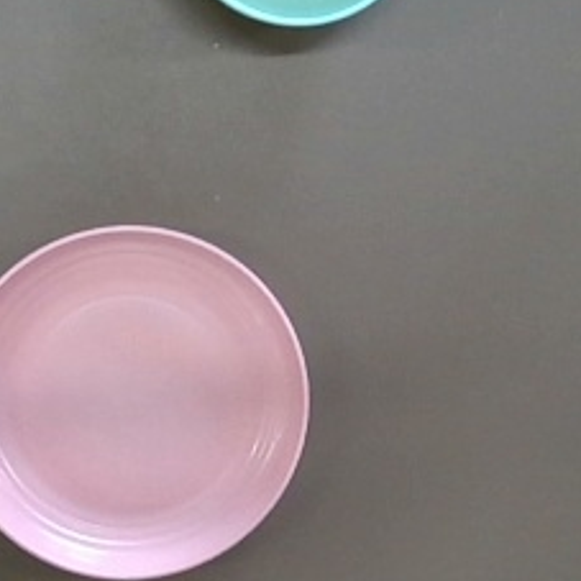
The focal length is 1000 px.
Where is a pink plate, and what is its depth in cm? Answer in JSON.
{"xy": [129, 385], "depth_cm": 56.6}
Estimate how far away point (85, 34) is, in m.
0.536
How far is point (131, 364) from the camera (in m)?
0.564
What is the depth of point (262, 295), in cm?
54.2
